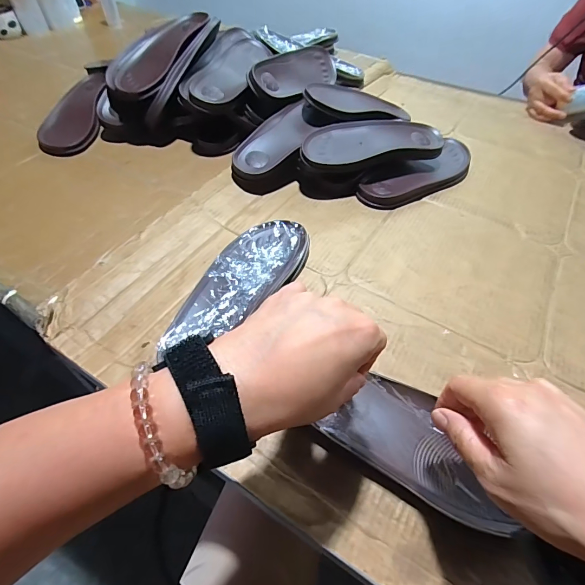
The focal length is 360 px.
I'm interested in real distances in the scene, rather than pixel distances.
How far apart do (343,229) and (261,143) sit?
202 millimetres

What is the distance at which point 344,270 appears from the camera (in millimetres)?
471

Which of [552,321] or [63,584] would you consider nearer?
[552,321]

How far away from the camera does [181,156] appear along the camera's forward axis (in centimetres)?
62.1

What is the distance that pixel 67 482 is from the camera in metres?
0.15

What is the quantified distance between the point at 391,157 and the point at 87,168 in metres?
0.51

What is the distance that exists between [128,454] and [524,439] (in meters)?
0.20

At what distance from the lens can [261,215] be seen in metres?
0.54

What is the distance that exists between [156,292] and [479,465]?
0.37 metres

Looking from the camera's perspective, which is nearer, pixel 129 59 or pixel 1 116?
pixel 129 59

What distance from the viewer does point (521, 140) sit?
72.7 cm

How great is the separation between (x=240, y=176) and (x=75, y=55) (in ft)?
2.95

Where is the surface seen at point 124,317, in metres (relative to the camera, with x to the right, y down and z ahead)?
(-0.196, 0.029, 0.418)

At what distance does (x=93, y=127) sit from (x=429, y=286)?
62.8 centimetres

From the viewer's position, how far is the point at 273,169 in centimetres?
57.4

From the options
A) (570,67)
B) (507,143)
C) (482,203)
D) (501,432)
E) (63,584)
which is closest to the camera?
(501,432)

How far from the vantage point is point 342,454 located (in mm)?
328

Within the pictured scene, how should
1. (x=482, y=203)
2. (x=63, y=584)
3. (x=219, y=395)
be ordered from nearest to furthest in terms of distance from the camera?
(x=219, y=395), (x=482, y=203), (x=63, y=584)

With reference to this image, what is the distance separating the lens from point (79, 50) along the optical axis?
41.51 inches

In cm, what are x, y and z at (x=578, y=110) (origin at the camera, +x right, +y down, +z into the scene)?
(60.6, -38.5, 75.8)

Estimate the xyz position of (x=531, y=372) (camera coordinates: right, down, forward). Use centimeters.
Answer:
(25.3, 8.5, 37.9)

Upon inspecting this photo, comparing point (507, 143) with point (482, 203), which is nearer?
point (482, 203)

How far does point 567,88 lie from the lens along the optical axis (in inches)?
29.12
